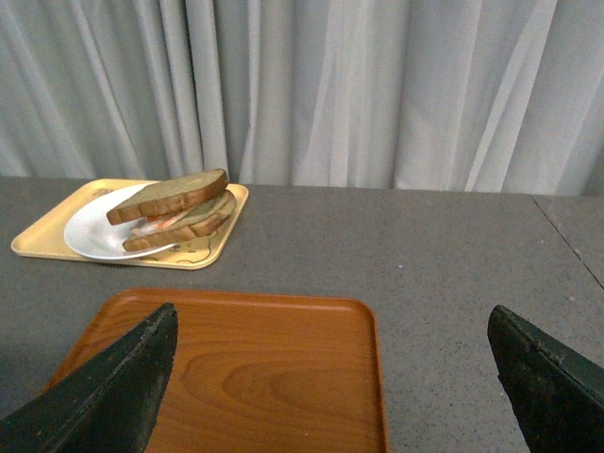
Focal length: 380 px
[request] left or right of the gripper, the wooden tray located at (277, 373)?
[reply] left
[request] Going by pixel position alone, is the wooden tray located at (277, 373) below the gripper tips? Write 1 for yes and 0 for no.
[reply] 1
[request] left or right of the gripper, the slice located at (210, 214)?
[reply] left
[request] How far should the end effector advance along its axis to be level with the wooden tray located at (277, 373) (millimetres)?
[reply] 168 millimetres
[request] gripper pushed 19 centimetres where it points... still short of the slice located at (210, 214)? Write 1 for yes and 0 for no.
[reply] 1
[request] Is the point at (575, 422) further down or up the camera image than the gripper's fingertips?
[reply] down
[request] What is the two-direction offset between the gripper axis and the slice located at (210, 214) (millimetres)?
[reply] 124 millimetres to the left and 150 millimetres down
